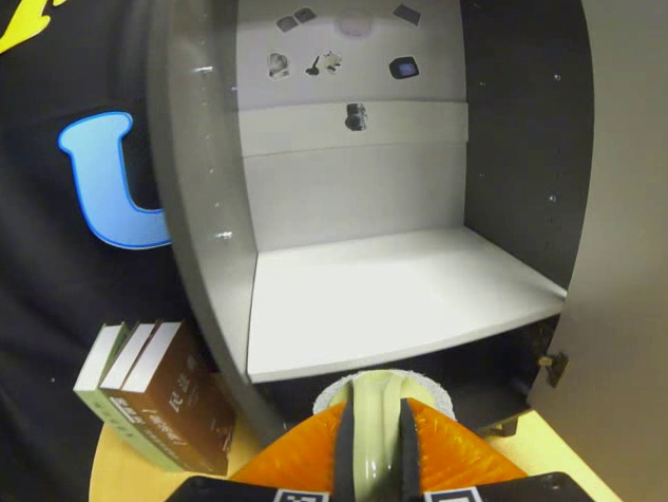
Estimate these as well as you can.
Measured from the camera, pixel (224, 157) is 0.332m away.
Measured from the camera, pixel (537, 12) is 0.245m away.
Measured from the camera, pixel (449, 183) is 0.536m away.
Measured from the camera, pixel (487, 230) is 0.491m away.
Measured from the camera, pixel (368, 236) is 0.551m away.
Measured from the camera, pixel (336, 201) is 0.517m away.
